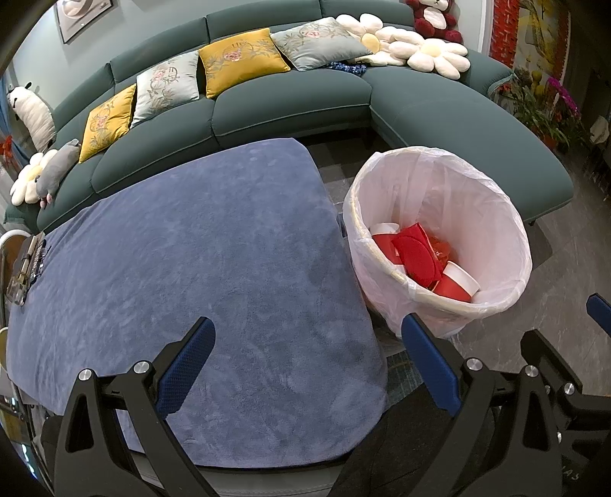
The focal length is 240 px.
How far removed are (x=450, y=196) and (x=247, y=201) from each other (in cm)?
34.7

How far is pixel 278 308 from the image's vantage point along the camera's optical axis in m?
0.286

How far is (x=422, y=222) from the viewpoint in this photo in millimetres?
386

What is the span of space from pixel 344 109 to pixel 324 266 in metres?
0.854

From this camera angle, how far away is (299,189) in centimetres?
40.2

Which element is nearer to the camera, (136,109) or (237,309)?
(237,309)

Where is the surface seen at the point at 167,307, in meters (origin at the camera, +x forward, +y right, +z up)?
(0.298, -0.207, -0.089)

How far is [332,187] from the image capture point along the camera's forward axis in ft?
3.400

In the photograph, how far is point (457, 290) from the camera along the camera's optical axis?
11.06 inches

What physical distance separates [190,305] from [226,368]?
10.6 cm

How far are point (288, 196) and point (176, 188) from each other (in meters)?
0.269

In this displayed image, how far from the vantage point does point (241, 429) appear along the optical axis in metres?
0.204

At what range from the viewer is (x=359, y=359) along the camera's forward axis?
0.241m

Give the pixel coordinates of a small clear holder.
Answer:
[17, 294]

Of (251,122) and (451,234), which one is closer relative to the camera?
(451,234)

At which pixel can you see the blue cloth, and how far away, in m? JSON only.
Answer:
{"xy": [198, 252], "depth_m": 0.349}

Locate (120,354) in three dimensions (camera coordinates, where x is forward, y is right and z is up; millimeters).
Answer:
(256, -294, -167)

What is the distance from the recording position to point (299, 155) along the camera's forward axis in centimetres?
46.1

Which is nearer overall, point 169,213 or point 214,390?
point 214,390
